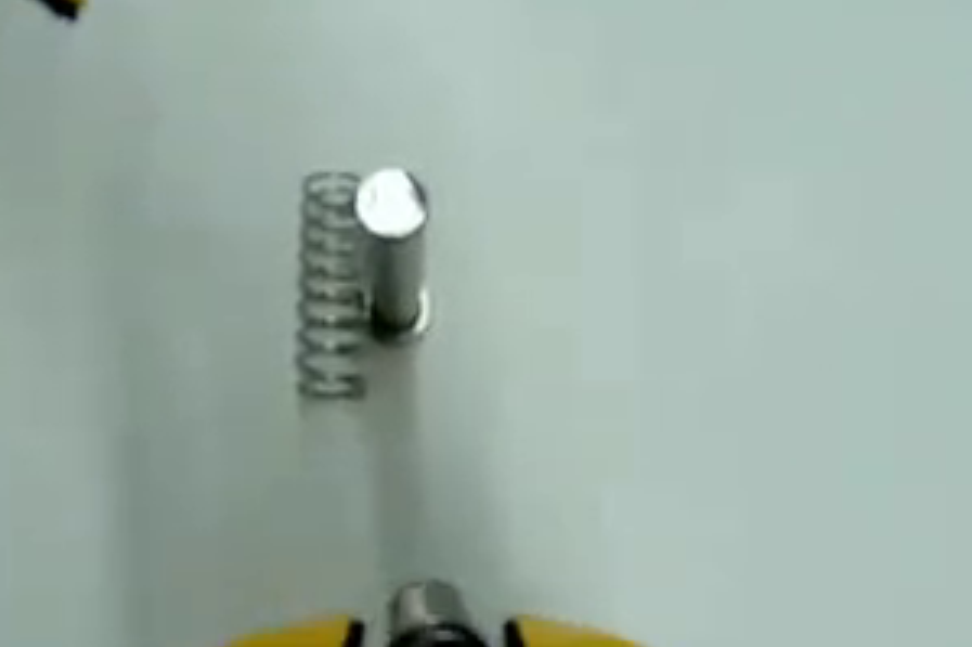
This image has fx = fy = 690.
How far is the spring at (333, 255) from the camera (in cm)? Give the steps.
Physical size: about 5.7 cm
Endpoints: (333, 173), (333, 398)
Size in the image = 398 - 173 = 225 px
Depth = focal length * physical size / size in the image = 690 * 5.7 / 225 = 17.5 cm
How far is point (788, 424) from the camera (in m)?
0.159
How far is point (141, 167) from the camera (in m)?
0.171
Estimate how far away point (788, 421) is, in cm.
15.9
